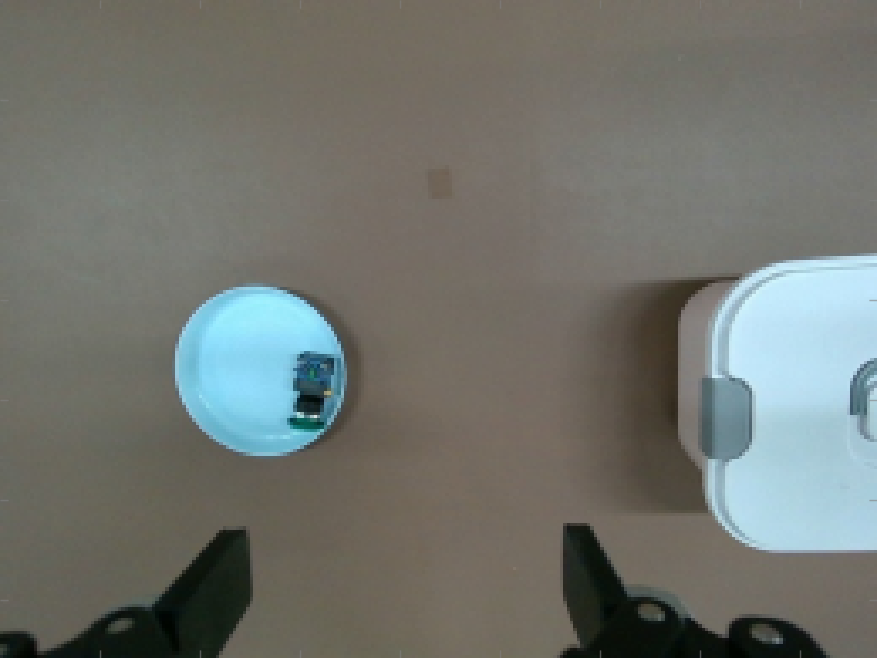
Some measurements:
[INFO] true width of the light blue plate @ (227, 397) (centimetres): 18.5
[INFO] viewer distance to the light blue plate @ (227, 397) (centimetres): 58.2
